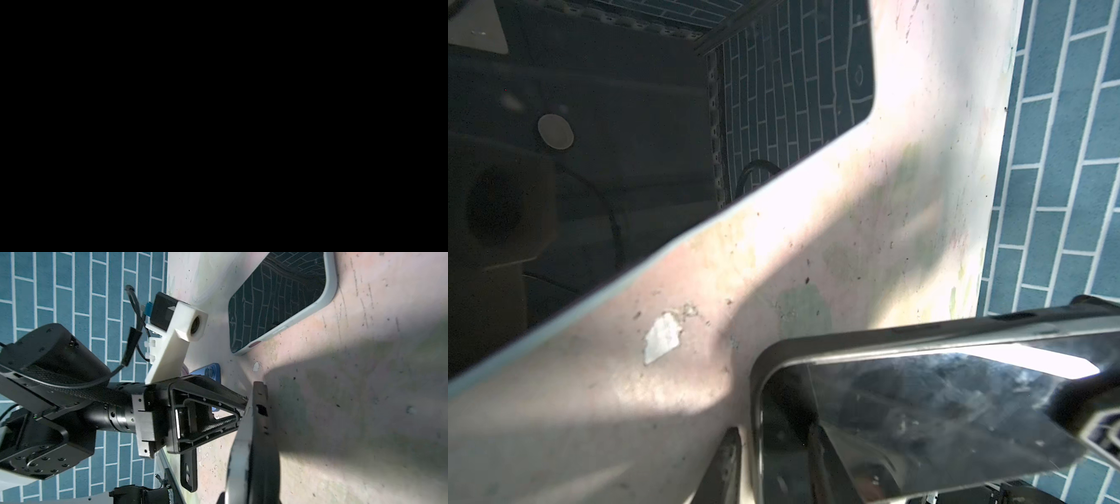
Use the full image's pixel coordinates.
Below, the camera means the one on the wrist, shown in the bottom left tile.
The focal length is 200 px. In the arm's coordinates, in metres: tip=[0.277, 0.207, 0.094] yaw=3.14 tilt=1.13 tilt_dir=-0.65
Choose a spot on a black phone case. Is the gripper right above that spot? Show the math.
Black phone case: at (193, 471)
Spot straight below the gripper: (346, 473)
Offset right in the picture ≈ -0.312 m
Offset up in the picture ≈ -0.069 m
Picture right, in the arm's axes = (cos(yaw), sin(yaw)) = (cos(3.14), sin(3.14)) = (-1.000, 0.002)
Picture up, in the arm's axes = (-sin(yaw), cos(yaw)) = (-0.002, -1.000)
Move = offset right * picture right + offset up * picture up = -0.312 * (-1.000, 0.002) + (-0.069) * (-0.002, -1.000) = (0.312, 0.068) m
Goal = tip + move = (0.277, 0.207) + (0.312, 0.068) = (0.589, 0.275) m
Length of the move = sqrt(0.312^2 + 0.068^2) = 0.319 m
Lined up (within 0.02 m)? 0.319 >= 0.02, so no
